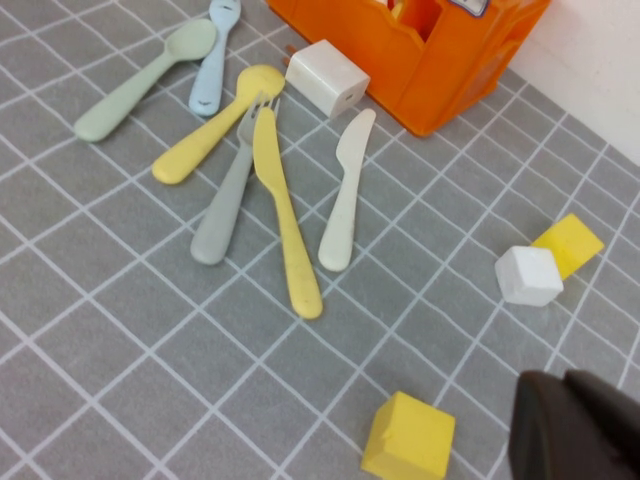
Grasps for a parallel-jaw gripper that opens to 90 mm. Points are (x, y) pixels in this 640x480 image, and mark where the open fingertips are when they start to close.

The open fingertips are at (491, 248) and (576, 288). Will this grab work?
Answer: Yes

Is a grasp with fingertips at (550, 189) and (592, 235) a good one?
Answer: No

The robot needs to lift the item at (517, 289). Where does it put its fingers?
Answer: [[513, 240], [563, 298]]

